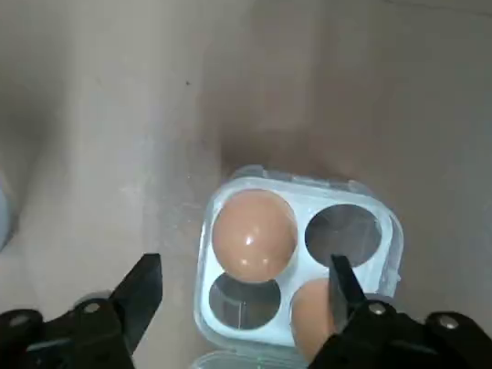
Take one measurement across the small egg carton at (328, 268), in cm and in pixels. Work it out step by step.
Actual size ≈ 11.0 cm
Edges: (200, 252), (399, 277)
Size in the image = √((399 - 200)² + (277 - 252)²) = 201 px
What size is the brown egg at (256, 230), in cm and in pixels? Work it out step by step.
Actual size ≈ 4.4 cm
Edges: (234, 276), (275, 195)
Size in the image = √((275 - 234)² + (276 - 195)²) = 91 px
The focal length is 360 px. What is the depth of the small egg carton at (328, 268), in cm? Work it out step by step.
Depth = focal length × actual size / size in the image = 360 × 11.0 / 201 = 19.7 cm
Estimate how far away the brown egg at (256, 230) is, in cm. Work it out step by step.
Depth = focal length × actual size / size in the image = 360 × 4.4 / 91 = 17.4 cm
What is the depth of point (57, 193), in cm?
22.1
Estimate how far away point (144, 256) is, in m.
0.144
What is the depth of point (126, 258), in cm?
23.0
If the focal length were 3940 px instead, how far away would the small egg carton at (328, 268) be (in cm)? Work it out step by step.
Depth = focal length × actual size / size in the image = 3940 × 11.0 / 201 = 215.6 cm
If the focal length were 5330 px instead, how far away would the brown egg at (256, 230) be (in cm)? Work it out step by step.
Depth = focal length × actual size / size in the image = 5330 × 4.4 / 91 = 257.7 cm
